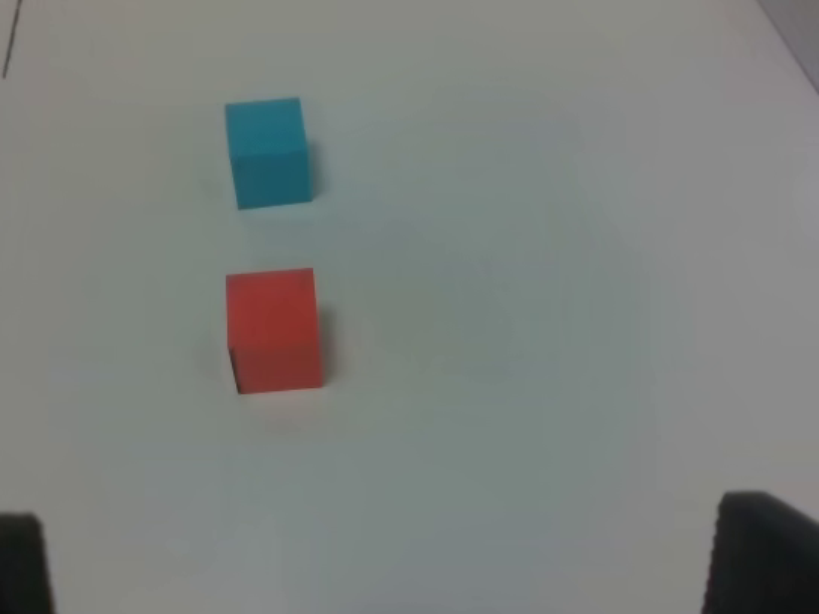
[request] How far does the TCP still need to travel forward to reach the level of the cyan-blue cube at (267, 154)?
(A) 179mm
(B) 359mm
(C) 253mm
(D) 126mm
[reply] B
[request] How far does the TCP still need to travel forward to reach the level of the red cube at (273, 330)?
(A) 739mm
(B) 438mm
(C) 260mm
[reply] C
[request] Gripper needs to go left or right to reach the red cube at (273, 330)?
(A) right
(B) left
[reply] B
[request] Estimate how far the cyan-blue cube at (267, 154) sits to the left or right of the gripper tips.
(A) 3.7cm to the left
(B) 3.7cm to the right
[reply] A
